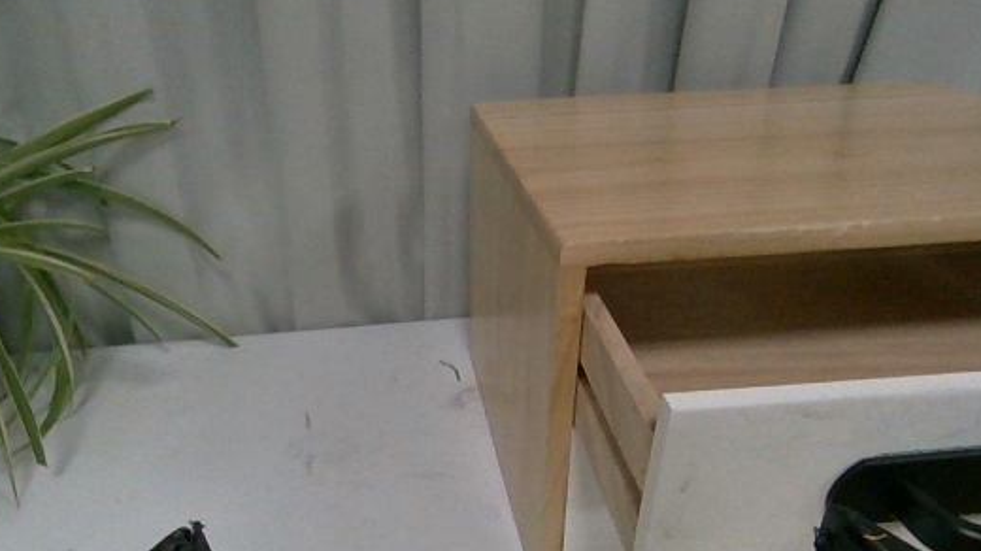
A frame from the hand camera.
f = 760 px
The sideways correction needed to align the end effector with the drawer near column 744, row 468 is 9.4 centimeters to the right.
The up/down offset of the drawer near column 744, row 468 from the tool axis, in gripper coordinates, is 8.3 centimeters down.
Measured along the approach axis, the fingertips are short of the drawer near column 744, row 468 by 11.4 centimeters.
